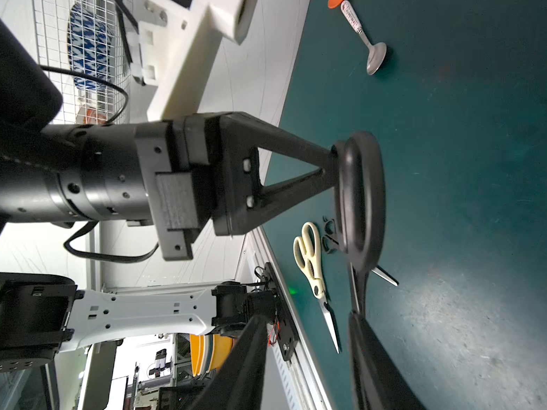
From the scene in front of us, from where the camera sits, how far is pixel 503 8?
182 millimetres

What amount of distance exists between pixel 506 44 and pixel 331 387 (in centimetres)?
42.5

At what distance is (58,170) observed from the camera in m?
0.131

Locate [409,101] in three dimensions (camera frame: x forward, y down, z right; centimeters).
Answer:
(25.8, -11.3, 16.0)

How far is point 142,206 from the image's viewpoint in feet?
0.469

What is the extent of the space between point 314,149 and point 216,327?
0.380 meters

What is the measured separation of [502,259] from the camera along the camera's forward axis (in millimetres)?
169

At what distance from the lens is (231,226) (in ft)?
0.468

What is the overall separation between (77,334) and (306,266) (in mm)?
322

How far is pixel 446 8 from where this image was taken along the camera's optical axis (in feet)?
0.751

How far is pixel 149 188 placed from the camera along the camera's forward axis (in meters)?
0.119

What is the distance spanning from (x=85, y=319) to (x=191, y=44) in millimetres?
375

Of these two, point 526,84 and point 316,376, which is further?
point 316,376

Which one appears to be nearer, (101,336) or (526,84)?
(526,84)

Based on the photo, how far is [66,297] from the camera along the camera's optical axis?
339mm

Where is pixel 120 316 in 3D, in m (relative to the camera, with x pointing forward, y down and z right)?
(0.366, 0.149, -0.216)

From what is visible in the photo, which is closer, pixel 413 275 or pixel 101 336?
pixel 413 275

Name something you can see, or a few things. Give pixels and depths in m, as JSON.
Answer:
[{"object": "metal spoon", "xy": [375, 55], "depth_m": 0.311}]
